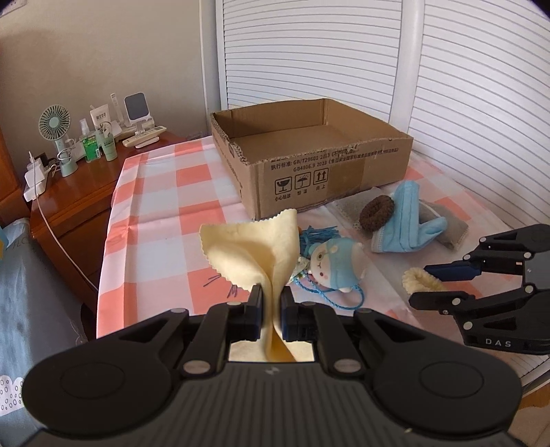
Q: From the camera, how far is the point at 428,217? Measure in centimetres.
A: Somewhere near 28 cm.
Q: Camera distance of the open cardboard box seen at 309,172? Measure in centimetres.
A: I'd estimate 28 cm.
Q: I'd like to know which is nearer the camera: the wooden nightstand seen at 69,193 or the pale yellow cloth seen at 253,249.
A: The pale yellow cloth is the nearer one.
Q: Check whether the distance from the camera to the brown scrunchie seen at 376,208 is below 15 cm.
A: No
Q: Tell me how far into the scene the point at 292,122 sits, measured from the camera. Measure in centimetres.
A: About 50 cm from the camera.
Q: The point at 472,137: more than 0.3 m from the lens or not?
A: Yes
